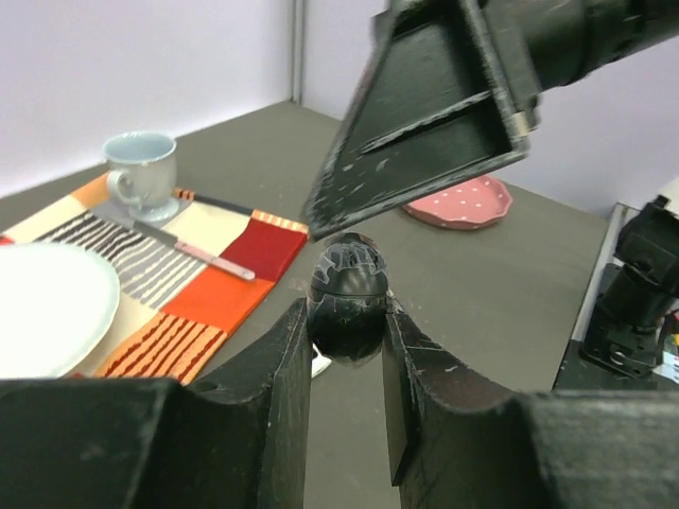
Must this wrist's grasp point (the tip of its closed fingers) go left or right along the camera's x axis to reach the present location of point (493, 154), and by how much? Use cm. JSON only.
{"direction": "right", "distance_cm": 5.0}

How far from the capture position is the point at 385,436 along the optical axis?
358mm

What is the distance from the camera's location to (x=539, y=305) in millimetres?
506

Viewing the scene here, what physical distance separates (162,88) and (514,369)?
70.7 centimetres

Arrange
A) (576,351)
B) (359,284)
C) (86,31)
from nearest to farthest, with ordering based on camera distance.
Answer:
(359,284), (576,351), (86,31)

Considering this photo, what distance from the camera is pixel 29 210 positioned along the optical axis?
54.8 cm

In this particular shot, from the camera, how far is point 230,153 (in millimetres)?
732

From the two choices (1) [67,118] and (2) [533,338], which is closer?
(2) [533,338]

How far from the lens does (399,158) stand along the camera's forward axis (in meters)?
0.146

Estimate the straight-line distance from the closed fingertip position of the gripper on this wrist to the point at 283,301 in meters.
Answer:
0.328

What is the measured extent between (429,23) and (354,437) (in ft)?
1.045

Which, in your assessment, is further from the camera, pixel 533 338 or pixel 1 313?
pixel 533 338

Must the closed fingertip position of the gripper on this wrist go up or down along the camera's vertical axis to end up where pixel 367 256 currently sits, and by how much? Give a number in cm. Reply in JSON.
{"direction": "up", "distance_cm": 1.9}

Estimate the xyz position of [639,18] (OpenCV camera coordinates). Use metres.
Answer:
(0.119, -0.096, 0.166)

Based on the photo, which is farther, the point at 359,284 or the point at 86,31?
the point at 86,31

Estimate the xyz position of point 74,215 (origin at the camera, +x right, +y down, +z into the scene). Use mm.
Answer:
(-346, -50, 526)

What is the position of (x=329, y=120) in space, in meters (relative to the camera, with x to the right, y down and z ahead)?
(-0.033, -0.290, 0.891)

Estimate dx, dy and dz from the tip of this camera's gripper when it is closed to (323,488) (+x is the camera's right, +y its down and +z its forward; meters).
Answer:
(-0.018, 0.162, 0.171)

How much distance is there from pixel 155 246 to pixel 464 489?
525 millimetres

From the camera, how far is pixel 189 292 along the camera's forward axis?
0.458 meters

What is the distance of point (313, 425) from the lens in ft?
1.176

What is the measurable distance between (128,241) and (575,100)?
2.356ft

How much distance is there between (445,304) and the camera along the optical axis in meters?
0.491

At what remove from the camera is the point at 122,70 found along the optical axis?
25.66 inches

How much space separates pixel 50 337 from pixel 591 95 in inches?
31.83

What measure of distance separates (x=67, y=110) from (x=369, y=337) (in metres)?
0.687

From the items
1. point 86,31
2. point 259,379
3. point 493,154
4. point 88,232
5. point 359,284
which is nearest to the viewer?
point 259,379
